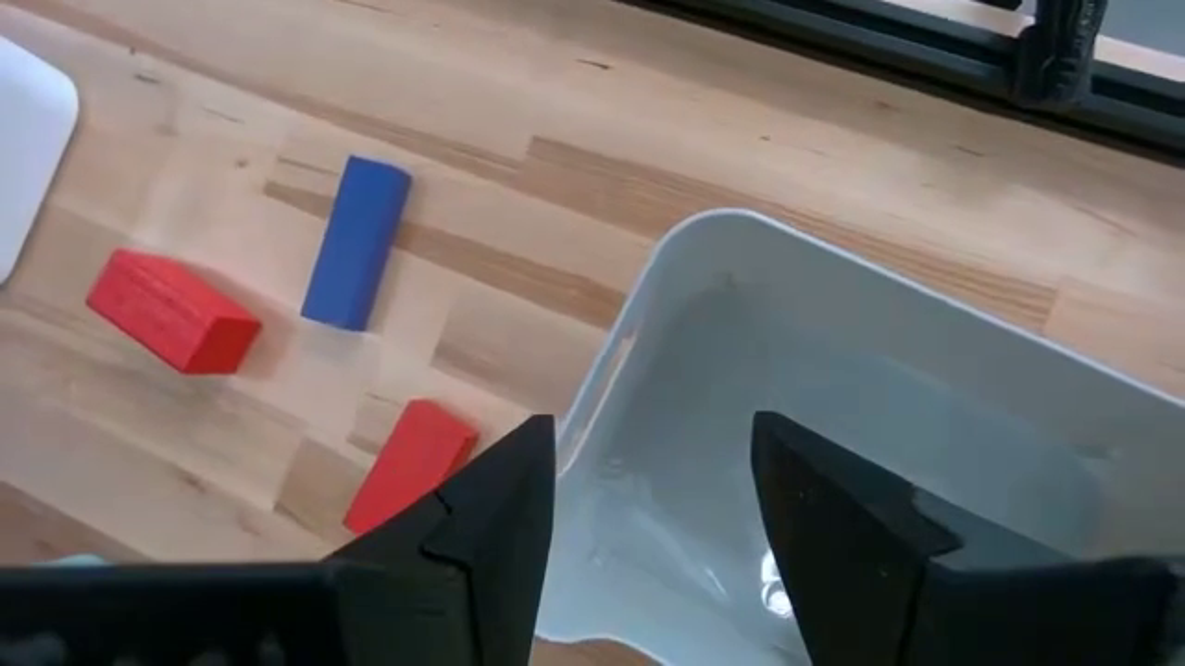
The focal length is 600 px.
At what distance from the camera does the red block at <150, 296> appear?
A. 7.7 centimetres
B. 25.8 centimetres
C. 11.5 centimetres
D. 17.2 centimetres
B.
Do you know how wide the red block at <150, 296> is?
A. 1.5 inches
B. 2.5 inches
A.
